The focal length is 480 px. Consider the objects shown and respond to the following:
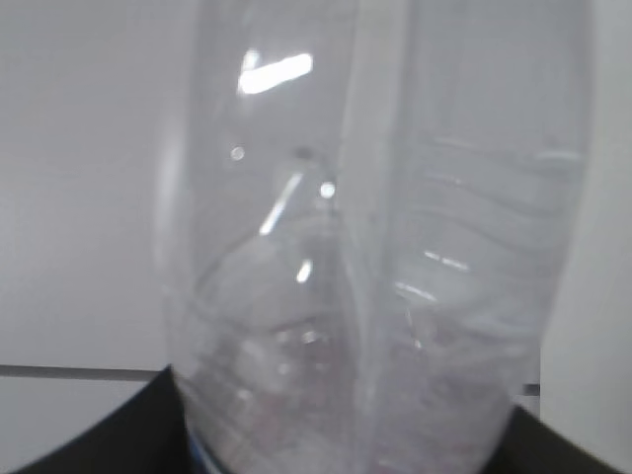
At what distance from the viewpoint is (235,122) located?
1.057 ft

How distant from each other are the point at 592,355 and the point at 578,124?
14.8 cm

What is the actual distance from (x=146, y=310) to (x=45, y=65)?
188 mm

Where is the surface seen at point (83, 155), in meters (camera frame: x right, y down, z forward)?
(-0.167, -0.048, 0.346)

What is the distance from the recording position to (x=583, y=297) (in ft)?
1.03

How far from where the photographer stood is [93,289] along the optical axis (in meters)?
0.36

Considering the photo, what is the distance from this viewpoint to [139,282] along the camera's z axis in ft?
1.20

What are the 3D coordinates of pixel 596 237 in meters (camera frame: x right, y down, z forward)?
(0.175, 0.009, 0.309)

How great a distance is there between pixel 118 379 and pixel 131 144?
174 mm

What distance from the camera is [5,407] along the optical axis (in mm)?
365

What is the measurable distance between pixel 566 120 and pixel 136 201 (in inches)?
11.93

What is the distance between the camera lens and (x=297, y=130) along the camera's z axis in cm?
32.3

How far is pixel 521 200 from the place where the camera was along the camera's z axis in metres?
0.33

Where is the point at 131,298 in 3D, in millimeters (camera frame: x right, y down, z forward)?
(-141, 57, 367)

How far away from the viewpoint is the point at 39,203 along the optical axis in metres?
0.35

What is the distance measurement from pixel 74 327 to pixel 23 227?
0.08 metres

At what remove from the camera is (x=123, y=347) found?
366mm

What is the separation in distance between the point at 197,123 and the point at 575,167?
9.95 inches
